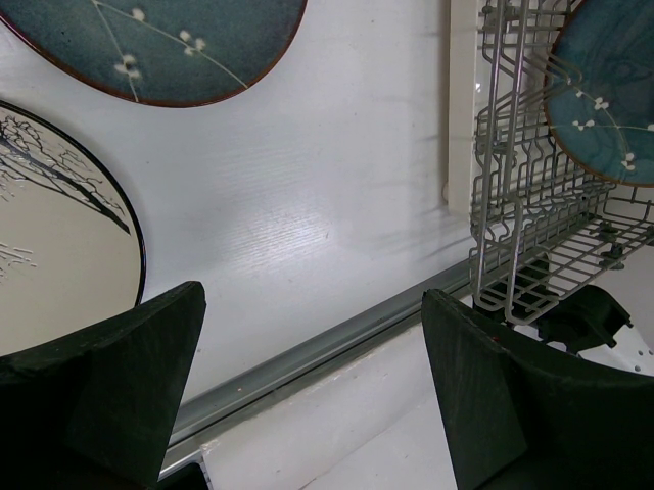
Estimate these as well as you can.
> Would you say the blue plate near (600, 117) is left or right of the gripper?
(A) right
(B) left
(A) right
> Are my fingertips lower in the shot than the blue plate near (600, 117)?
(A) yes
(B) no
(A) yes
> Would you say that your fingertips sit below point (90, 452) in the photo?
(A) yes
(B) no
(B) no
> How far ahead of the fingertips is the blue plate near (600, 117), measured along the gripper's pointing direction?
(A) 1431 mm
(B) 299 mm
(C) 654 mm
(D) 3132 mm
(B) 299 mm
